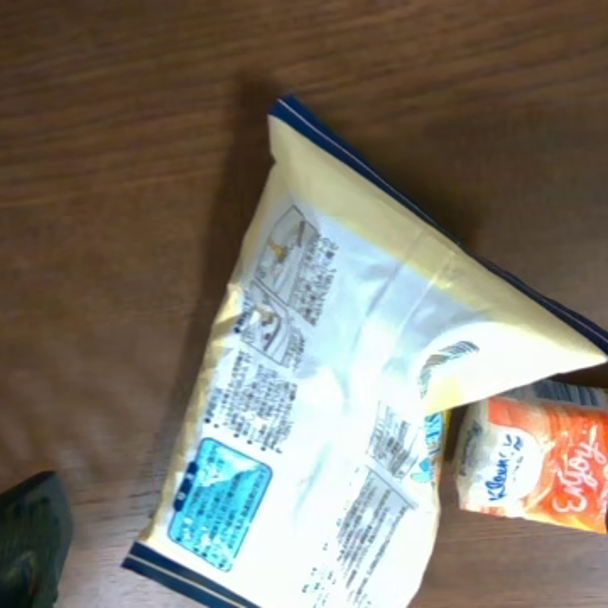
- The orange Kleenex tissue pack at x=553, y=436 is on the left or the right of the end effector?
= right
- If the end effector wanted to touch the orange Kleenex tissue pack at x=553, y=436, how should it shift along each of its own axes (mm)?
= right 80, then down 63, then forward 93
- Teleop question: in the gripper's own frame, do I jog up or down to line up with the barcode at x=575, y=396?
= down
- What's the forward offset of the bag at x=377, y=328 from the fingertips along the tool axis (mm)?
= 77
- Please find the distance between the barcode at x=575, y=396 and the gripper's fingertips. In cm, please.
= 14.8
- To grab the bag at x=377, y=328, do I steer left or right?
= right
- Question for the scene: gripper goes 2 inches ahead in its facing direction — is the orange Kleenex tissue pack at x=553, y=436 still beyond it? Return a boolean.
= True
